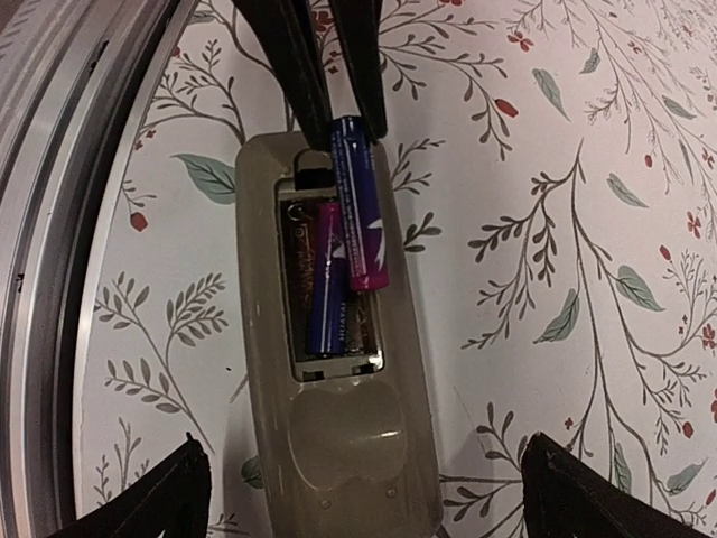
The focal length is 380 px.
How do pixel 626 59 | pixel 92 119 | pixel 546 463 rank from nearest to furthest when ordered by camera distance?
1. pixel 546 463
2. pixel 92 119
3. pixel 626 59

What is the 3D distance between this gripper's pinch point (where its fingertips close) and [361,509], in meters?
0.013

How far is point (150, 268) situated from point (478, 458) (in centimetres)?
12.8

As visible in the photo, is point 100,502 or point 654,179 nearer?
point 100,502

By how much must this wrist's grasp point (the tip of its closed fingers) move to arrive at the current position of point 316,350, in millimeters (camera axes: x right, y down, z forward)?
(-13, -31, 2)

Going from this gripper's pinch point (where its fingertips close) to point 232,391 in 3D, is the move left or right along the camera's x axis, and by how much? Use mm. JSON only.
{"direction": "left", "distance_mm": 41}

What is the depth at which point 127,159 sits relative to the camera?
0.129 metres

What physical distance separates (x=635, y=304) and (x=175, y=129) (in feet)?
0.659

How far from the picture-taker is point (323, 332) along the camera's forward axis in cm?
9.6

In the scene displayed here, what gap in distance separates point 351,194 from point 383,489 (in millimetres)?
74

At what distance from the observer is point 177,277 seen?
0.119 metres

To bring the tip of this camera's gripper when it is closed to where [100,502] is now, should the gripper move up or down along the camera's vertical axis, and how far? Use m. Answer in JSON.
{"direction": "down", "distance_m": 0.031}

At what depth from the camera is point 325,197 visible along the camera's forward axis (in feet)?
0.352

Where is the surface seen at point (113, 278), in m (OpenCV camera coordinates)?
(-0.088, 0.004, 0.116)

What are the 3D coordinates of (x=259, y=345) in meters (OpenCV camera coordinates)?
(-0.026, 0.021, 0.095)

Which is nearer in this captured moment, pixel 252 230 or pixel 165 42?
pixel 252 230

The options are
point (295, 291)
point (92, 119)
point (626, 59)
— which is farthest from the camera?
point (626, 59)

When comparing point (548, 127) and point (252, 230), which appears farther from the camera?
point (548, 127)

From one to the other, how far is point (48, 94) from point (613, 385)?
28.8cm

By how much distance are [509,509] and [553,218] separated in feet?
0.360

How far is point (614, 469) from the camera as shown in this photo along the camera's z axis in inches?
4.39

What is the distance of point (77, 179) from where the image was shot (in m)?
0.130

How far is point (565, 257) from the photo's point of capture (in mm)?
132

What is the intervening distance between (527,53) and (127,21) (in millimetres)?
212

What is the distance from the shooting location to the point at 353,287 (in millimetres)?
92

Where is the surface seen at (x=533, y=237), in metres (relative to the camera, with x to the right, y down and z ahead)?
(0.065, -0.011, 0.133)

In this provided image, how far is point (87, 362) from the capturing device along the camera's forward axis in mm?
108
